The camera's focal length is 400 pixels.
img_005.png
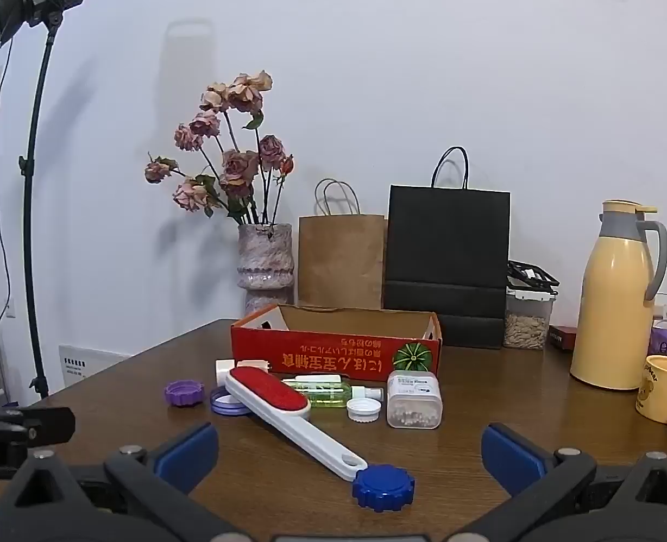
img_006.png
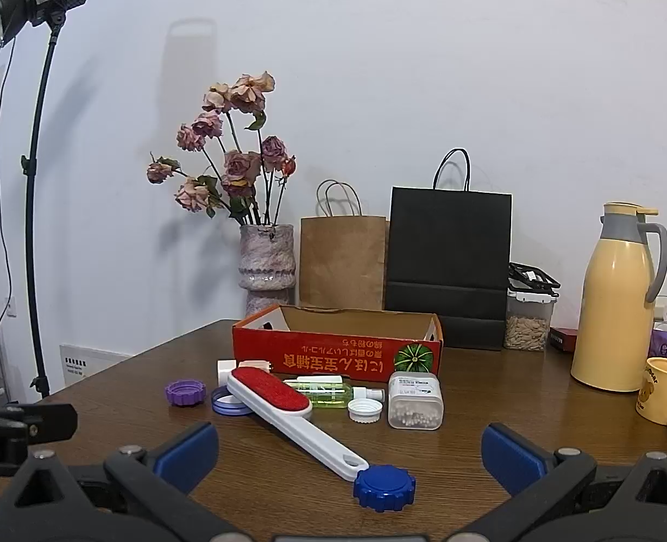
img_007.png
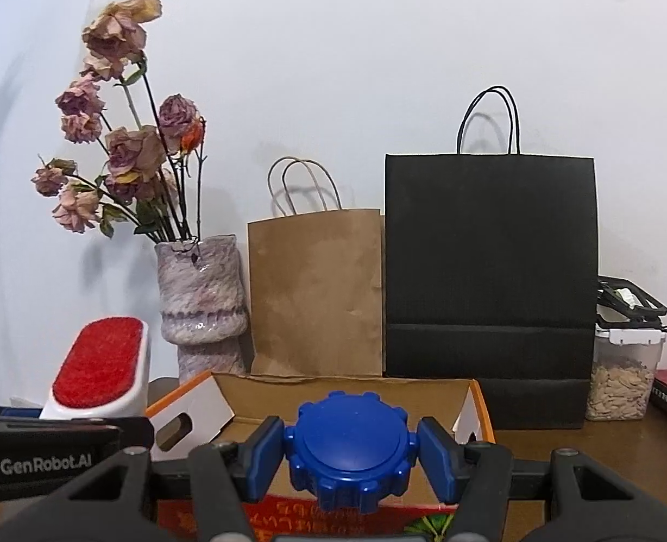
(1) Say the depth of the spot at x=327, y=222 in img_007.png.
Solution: Approximately 54.2 cm
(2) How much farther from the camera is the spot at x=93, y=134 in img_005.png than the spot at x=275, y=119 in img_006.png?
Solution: 15.4 cm
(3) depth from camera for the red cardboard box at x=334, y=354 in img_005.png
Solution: Approximately 60.2 cm
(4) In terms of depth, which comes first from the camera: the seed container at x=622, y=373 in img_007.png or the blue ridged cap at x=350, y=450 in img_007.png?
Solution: The blue ridged cap
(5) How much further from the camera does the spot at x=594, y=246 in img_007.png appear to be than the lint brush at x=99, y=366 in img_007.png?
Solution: Approximately 20.3 cm
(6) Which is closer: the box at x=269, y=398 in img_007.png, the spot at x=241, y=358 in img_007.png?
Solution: The box at x=269, y=398 in img_007.png
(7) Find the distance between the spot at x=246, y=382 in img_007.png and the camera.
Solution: Approximately 48.5 cm
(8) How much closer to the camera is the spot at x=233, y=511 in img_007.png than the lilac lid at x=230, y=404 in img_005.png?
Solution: 40.3 cm
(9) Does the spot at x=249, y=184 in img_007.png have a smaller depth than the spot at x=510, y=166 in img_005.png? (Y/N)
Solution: Y
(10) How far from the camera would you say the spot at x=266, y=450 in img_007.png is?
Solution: Approximately 11.1 cm
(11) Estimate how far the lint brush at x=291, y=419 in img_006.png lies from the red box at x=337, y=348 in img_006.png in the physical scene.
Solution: Approximately 21.3 cm
